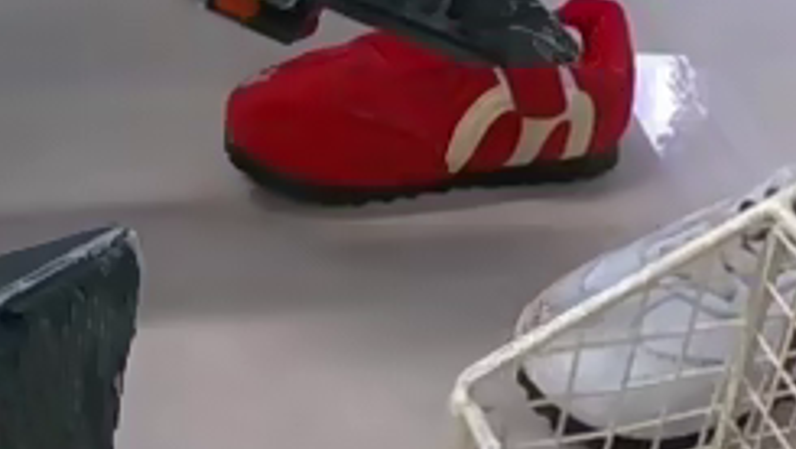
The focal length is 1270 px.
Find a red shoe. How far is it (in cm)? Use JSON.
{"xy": [420, 92], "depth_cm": 43.9}
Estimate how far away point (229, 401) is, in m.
0.370
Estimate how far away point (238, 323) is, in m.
0.401
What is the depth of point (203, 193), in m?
0.459
